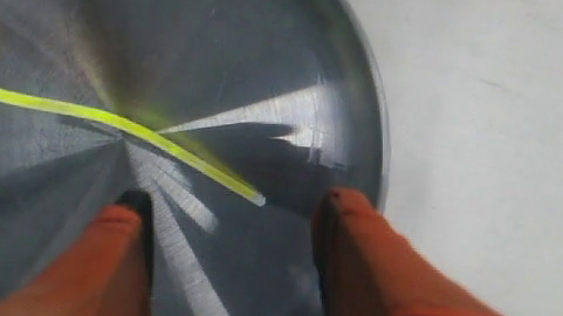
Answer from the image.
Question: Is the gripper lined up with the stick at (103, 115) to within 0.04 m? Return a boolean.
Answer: False

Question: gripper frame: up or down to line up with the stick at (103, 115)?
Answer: Down.

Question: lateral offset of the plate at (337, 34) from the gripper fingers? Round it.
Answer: Right by 0.05 m.

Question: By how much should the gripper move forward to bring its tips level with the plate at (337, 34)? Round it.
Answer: About 0.16 m.

